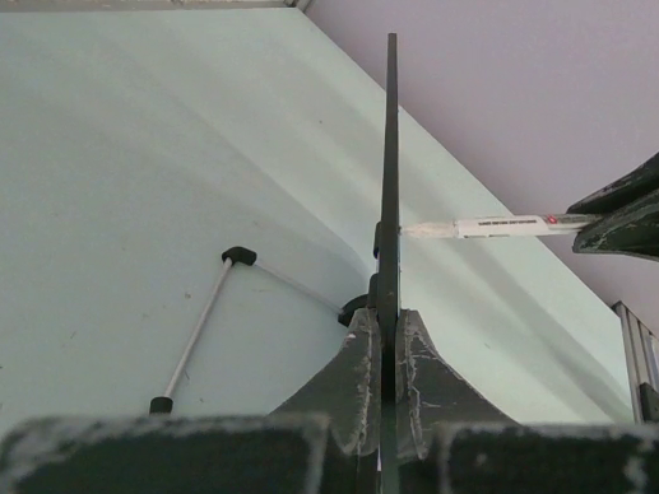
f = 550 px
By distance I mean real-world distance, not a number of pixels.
Can you measure the point at (474, 395) to the point at (369, 92)?
Answer:
30.5in or so.
Let me know the depth of the point at (474, 395).
Answer:
About 3.4in.
How far does the point at (305, 74) lie from the point of view of this shot?
Answer:
28.4in from the camera.
Hey, which is nearer the camera, the point at (369, 92) or the point at (63, 265)?
Answer:
The point at (63, 265) is nearer the lens.
Work out how far the point at (24, 282) is from the camera's viewpoint.
Answer:
Somewhere near 12.3in.
I'd like to know the distance between the point at (63, 265) and the point at (305, 74).
Answer:
Roughly 18.5in in a straight line.
I'm wondering how far the point at (24, 282) is from the point at (602, 3).
Answer:
About 30.0in apart.
Is the separation between the point at (73, 88) and the camera under 40in? (Y/N)
Answer:
Y
